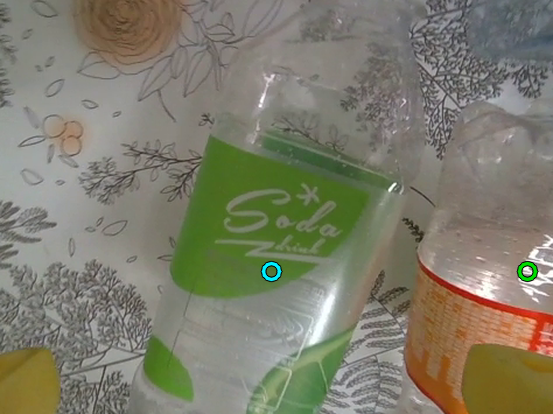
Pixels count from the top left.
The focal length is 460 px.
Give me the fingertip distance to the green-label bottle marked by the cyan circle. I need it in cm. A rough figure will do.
3 cm
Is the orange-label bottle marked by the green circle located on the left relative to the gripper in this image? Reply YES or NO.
NO
